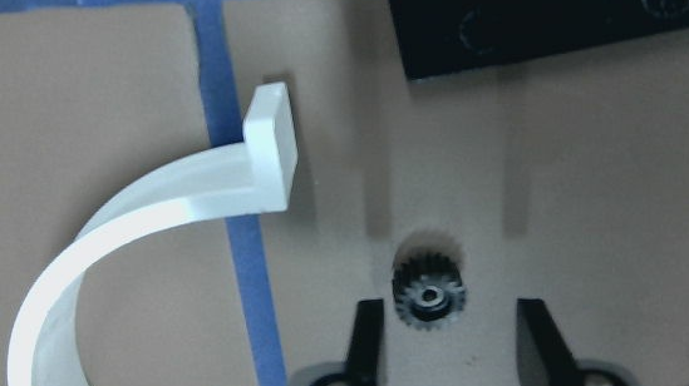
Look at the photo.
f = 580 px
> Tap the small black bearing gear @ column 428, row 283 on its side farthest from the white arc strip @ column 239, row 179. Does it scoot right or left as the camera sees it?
left
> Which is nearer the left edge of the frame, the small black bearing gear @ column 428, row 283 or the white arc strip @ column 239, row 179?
the white arc strip
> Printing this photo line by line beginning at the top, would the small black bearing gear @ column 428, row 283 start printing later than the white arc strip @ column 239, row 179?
yes
